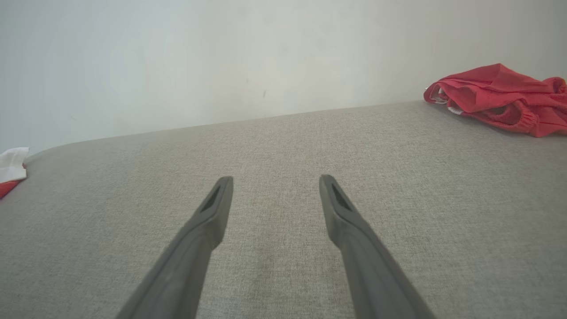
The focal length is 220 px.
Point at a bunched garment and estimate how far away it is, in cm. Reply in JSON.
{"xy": [501, 99], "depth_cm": 22.7}
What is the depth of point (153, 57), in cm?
49.0
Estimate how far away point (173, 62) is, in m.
0.494
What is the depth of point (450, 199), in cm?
17.4
